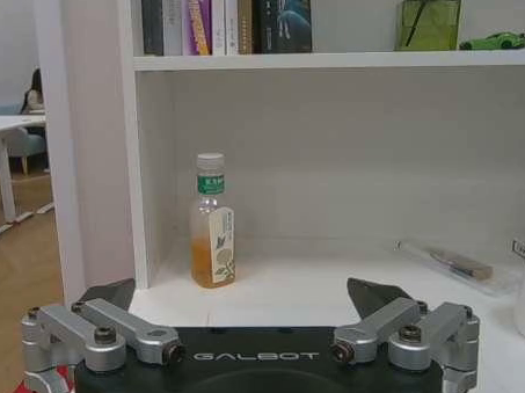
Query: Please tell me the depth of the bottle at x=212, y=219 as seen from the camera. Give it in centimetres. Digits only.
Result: 67.3
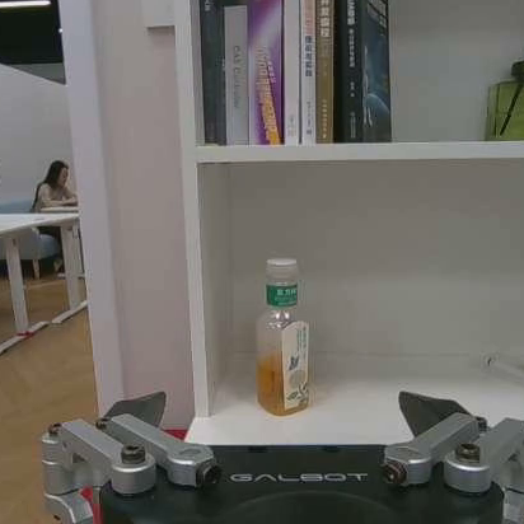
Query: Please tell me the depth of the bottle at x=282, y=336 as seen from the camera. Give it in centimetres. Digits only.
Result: 63.2
